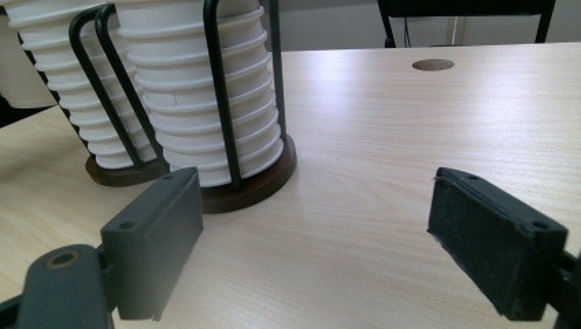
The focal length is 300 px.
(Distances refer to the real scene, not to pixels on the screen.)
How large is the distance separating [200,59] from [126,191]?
5.65 inches

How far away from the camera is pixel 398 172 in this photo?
0.688 feet

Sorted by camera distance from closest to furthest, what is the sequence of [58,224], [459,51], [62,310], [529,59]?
[62,310] < [58,224] < [529,59] < [459,51]

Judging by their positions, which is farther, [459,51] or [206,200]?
[459,51]

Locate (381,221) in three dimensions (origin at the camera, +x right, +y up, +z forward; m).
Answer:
(0.053, -0.034, 0.174)

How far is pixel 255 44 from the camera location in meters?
0.173

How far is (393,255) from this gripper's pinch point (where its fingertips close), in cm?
7.3

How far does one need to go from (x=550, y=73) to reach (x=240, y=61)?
328 mm

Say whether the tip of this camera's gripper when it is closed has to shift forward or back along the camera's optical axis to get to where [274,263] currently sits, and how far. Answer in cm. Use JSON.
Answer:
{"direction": "forward", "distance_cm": 4.9}

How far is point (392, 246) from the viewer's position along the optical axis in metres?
0.159

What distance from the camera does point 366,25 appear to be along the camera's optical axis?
4.596 feet

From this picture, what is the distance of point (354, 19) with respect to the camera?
4.642 feet

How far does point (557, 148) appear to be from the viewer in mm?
204

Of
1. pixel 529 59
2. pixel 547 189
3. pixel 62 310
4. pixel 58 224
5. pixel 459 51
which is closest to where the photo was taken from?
pixel 62 310

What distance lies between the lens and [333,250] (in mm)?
162

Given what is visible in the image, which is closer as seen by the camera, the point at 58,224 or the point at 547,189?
the point at 547,189

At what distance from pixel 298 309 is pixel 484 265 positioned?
88mm

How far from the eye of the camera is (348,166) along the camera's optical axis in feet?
0.733

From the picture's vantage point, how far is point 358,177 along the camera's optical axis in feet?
0.694

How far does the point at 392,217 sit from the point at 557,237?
0.115 meters

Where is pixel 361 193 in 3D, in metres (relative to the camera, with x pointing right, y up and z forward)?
(0.047, -0.020, 0.197)

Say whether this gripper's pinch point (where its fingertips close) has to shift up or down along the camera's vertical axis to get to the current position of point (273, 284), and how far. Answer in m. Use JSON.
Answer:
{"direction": "down", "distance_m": 0.054}

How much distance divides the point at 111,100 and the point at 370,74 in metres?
0.292

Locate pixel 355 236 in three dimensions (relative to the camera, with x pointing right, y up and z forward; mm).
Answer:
(37, -41, 168)

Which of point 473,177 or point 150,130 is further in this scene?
point 150,130

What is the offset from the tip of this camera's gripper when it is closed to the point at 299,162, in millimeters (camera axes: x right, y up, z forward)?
(-1, 8, 126)

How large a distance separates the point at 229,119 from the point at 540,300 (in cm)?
14.9
